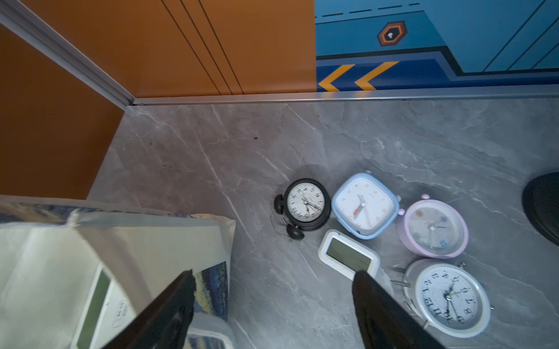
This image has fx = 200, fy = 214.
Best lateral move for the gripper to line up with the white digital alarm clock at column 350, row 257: right.
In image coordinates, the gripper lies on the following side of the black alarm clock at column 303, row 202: left.
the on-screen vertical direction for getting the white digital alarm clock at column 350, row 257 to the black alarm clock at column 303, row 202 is up
